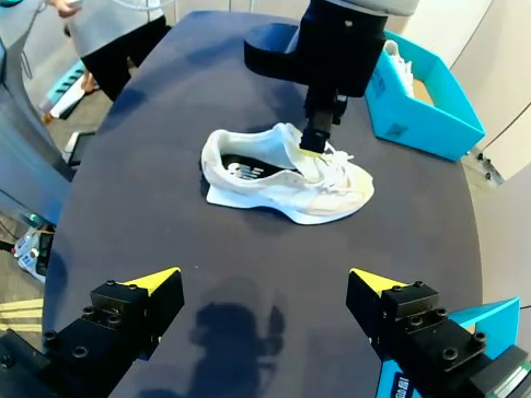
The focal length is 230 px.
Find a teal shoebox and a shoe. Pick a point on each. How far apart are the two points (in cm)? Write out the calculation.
Teal shoebox: pixel (443, 128), depth ≈ 40.5 cm
Shoe: pixel (252, 171), depth ≈ 36.8 cm
Offset across the image ≈ 45.0 cm
Depth offset = 40.5 - 36.8 = 3.7 cm
Total distance = √(offset across the image² + depth offset²) = √(45.0² + 3.7²) = 45.2 cm
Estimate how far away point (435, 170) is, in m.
0.47
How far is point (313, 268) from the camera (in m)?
0.35
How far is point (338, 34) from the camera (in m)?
0.13
